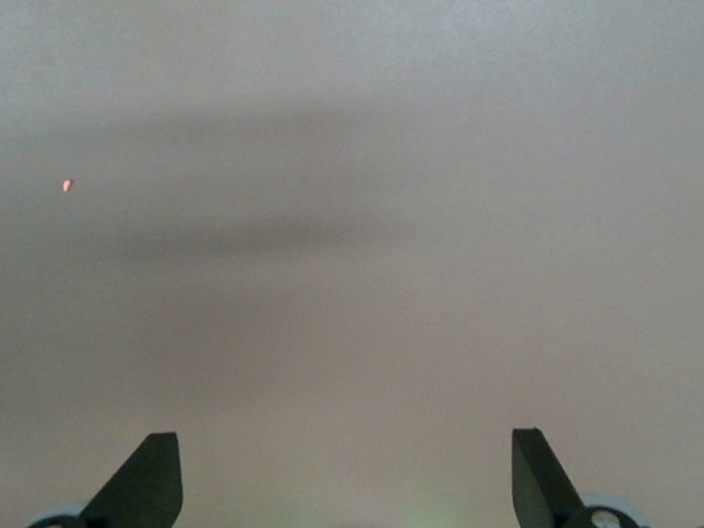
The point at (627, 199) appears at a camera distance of 0.556 metres.
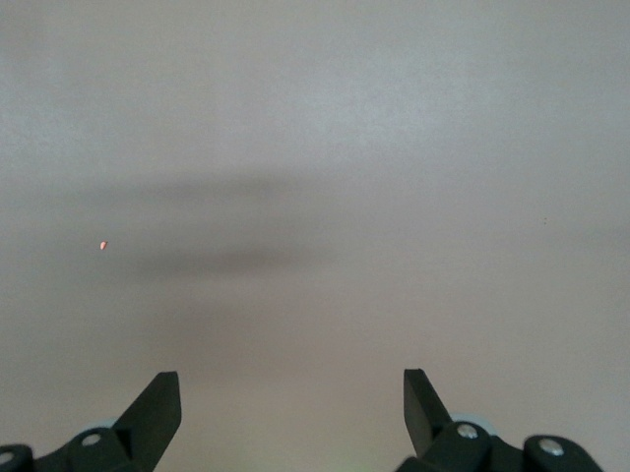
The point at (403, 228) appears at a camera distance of 0.559 metres.
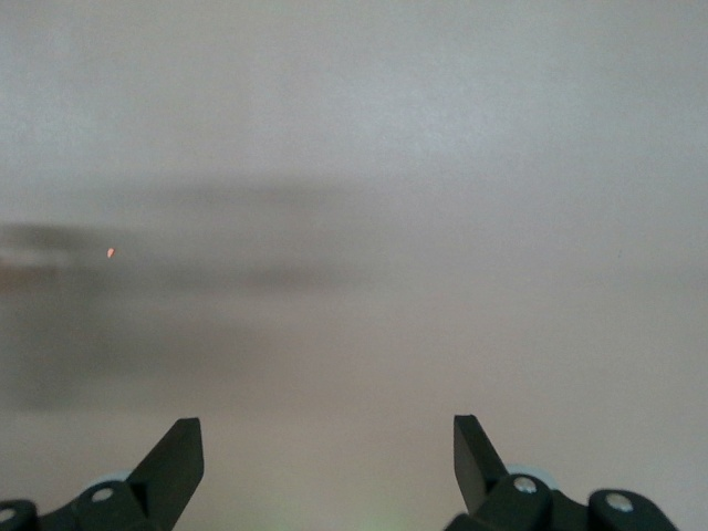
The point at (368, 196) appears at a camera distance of 0.527 metres.
